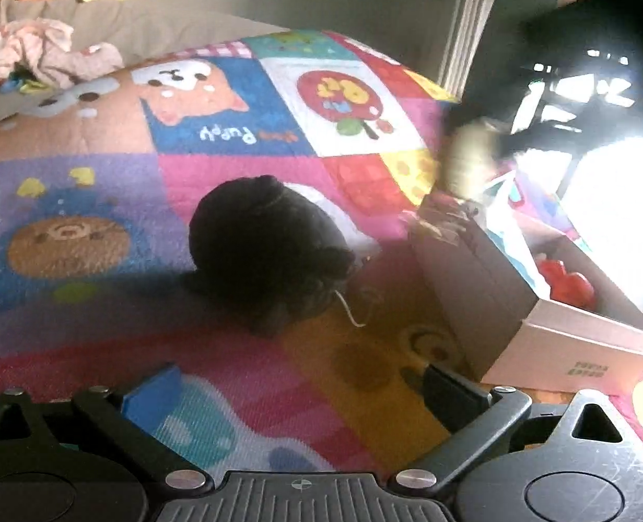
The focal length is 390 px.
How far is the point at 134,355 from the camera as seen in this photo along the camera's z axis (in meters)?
0.162

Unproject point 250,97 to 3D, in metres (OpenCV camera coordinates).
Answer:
(-0.084, -0.201, 0.444)

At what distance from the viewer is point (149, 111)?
0.341 metres

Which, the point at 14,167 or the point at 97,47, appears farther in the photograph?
the point at 97,47

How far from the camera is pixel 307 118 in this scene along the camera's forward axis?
1.552 ft

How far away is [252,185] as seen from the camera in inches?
7.34

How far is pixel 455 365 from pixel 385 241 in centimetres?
16.1

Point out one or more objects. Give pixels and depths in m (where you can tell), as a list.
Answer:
- bright window [628, 199]
- thin white cord [348, 312]
- cardboard box [570, 344]: 0.216 m
- red toy [565, 282]: 0.338 m

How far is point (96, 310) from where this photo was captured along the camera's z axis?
0.175m

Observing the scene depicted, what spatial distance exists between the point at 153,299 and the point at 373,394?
0.421 ft

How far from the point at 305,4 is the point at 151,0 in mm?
555

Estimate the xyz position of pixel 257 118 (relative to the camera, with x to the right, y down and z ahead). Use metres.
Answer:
(-0.072, -0.164, 0.426)

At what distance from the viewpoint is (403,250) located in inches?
14.32

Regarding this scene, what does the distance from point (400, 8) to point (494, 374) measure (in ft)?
4.653

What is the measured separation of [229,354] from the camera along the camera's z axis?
0.611 ft

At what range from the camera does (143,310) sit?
0.189 metres

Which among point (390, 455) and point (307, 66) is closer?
point (390, 455)

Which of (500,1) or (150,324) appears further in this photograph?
(500,1)
